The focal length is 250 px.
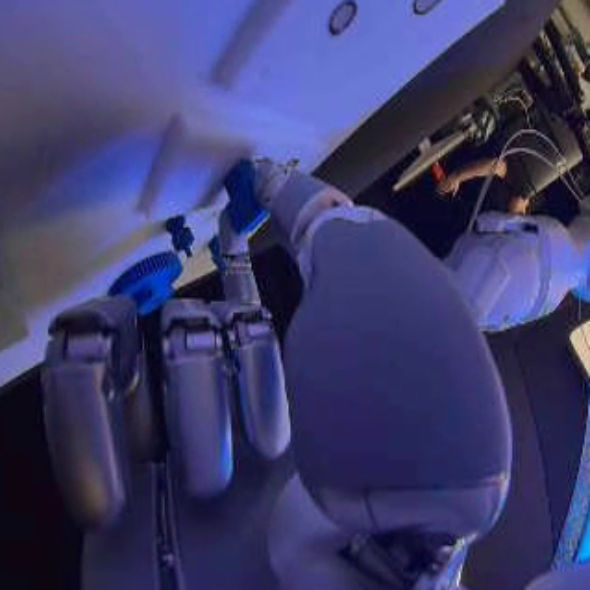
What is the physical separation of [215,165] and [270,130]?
31 millimetres

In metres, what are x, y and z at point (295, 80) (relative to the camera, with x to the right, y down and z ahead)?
(0.000, -0.070, 0.088)

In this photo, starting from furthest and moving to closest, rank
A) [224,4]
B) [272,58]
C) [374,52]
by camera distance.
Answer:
[374,52], [272,58], [224,4]

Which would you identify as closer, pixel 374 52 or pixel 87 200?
pixel 87 200

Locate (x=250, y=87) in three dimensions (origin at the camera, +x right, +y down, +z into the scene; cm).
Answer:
(-1.6, -6.1, 7.8)

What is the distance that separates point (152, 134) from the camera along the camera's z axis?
7.3cm

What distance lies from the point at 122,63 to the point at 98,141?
0.080 feet

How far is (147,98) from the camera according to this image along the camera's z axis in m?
0.059

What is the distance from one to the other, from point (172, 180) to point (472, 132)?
1594 millimetres

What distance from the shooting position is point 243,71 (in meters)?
0.069

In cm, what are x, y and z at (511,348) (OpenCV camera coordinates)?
(195.9, 42.1, 175.2)

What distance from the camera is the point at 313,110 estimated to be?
4.69 inches

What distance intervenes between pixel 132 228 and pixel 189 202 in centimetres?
3.4

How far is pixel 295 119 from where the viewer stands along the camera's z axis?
117 mm

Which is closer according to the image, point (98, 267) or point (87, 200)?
point (87, 200)

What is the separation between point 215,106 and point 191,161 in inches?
0.93

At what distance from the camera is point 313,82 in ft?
0.315

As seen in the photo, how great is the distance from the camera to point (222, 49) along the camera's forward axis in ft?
0.201

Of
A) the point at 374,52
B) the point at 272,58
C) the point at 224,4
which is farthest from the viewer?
the point at 374,52

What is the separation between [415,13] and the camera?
3.10 inches

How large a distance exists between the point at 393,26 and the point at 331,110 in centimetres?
5.4

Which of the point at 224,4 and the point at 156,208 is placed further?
the point at 156,208

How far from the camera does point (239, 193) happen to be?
0.119 meters
